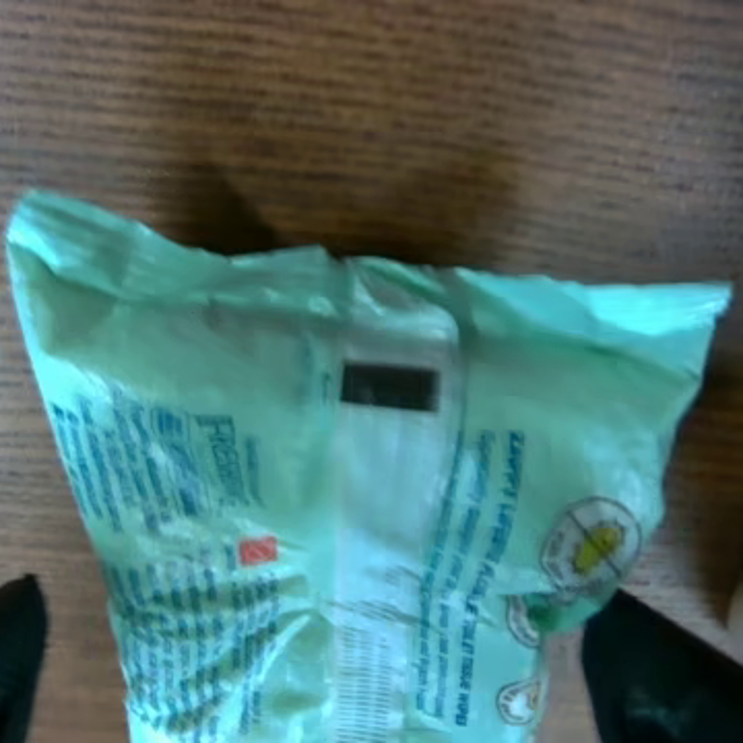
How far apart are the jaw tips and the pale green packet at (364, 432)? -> Roughly 3.3 cm
